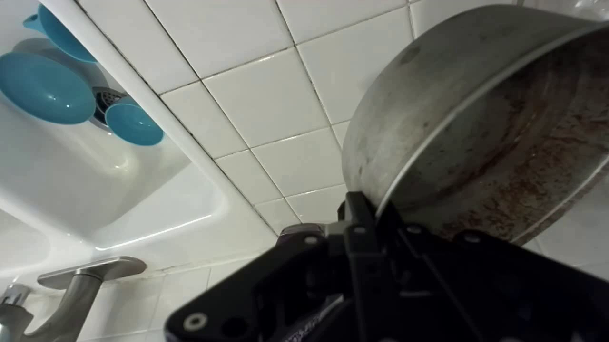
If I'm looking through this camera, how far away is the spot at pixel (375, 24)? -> Approx. 33.0 centimeters.
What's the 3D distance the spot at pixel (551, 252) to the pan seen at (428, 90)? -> Approx. 48.6 centimeters.
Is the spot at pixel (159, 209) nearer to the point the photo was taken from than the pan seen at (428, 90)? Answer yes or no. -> No.
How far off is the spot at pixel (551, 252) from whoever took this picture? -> Approx. 48.1 centimeters.
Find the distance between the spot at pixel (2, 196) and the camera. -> Approx. 58.5 centimeters.
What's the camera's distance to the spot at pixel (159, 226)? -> Approx. 62.6 centimeters.
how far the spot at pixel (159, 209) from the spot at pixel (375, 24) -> Approx. 51.6 centimeters.
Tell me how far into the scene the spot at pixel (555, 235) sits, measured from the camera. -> Approx. 49.2 centimeters.
